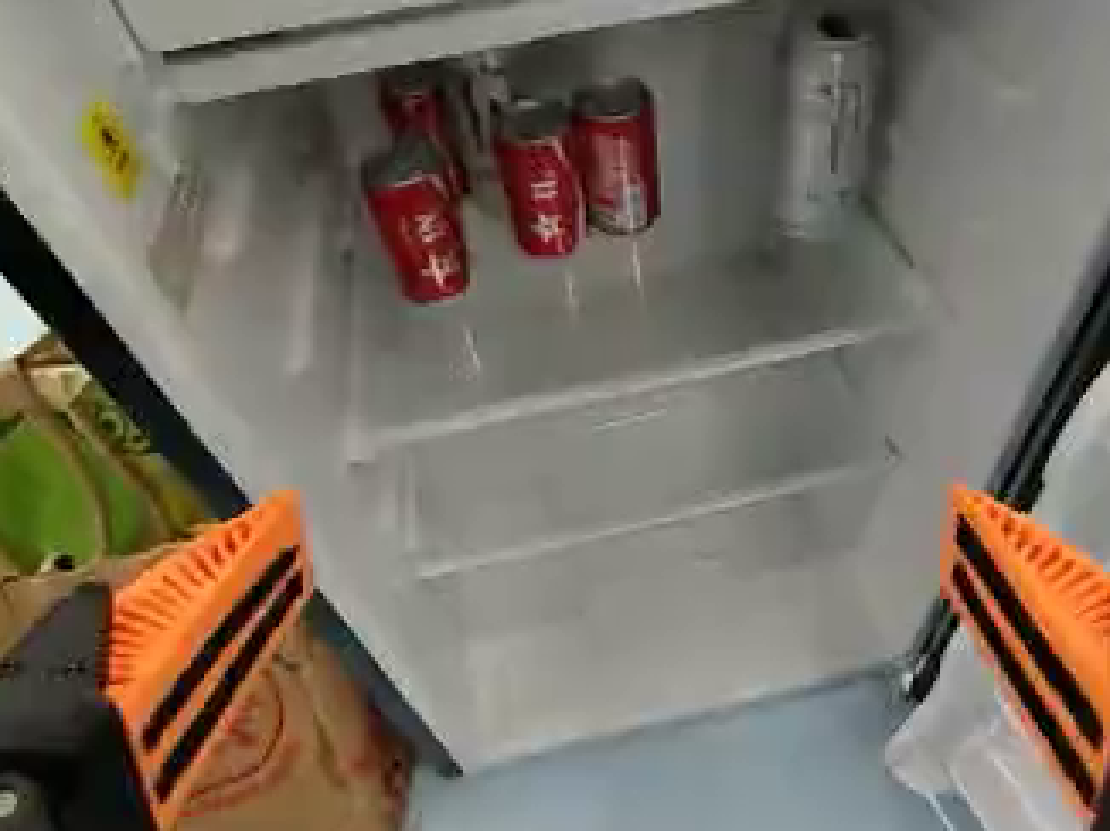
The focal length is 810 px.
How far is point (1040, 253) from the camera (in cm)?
42.0
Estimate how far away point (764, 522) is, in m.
0.77
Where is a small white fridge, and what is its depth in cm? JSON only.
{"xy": [519, 8], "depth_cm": 33.9}
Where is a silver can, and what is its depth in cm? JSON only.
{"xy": [829, 127], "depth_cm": 51.6}
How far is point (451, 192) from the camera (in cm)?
52.7
